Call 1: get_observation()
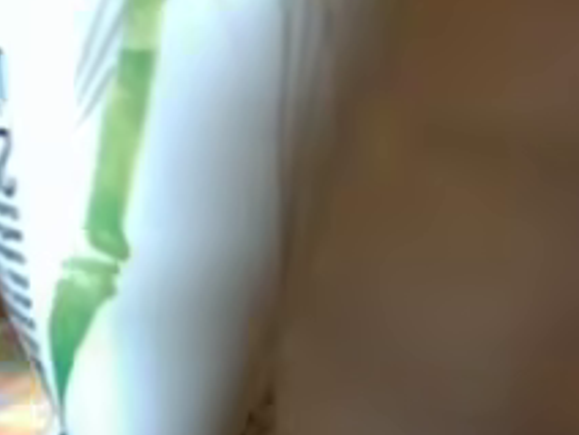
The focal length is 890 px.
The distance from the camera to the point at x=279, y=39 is 67 mm.
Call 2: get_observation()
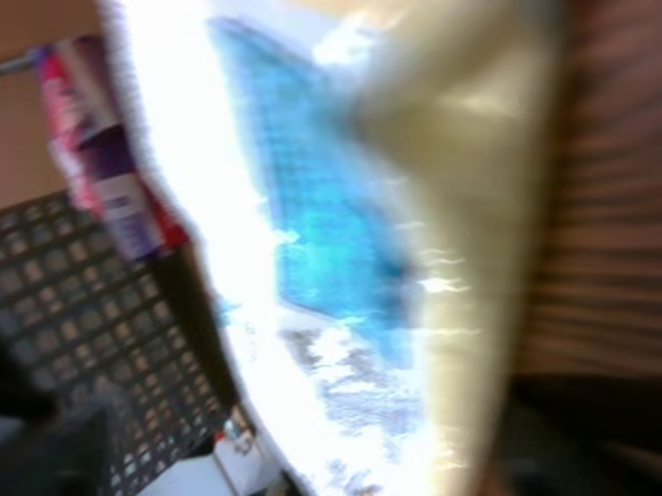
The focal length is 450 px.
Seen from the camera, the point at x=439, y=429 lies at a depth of 88 mm.
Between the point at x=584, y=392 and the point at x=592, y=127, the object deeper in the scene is the point at x=584, y=392.
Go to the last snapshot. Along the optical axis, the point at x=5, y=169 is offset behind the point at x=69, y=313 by 395 mm.
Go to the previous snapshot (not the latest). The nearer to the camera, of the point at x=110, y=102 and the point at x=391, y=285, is the point at x=110, y=102.
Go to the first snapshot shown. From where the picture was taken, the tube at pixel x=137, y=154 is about 65 mm away.
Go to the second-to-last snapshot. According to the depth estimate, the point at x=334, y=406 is 347 mm from the camera.
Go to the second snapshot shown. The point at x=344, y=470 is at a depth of 117 mm.
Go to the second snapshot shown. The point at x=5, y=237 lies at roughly 427 mm from the camera.
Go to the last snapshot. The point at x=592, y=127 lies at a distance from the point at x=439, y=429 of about 61 mm.
